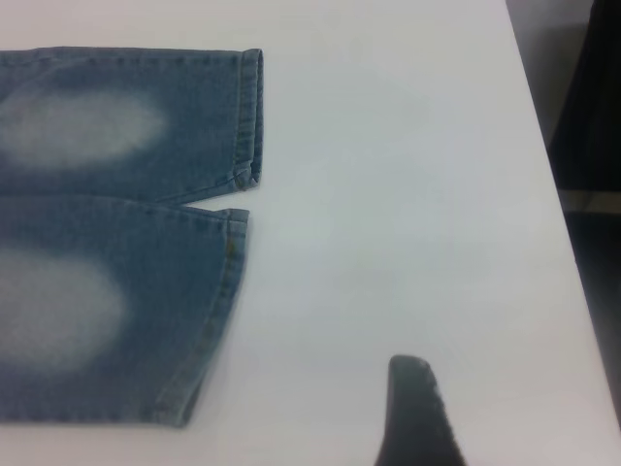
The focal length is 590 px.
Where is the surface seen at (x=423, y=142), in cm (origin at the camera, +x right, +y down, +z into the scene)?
(11.1, -9.0, 55.6)

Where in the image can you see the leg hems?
(234,244)

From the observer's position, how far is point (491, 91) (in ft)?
1.933

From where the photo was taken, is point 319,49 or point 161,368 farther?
point 319,49

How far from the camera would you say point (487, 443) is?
0.090 m

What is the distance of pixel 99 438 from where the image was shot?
41.2 centimetres

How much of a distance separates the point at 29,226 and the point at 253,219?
19.6 cm

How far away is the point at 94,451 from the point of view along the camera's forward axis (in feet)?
1.336

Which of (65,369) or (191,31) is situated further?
(191,31)

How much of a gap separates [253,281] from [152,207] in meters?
0.117

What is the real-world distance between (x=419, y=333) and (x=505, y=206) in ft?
0.477

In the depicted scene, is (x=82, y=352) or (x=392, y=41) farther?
(x=392, y=41)

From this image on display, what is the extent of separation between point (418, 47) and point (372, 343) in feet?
1.147

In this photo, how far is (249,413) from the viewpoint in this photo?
16.49 inches

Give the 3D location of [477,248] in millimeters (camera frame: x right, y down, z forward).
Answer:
(141, 8, 485)

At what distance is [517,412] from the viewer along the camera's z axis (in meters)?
0.407

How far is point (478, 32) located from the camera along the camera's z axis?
641 mm

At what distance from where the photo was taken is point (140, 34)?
685 mm
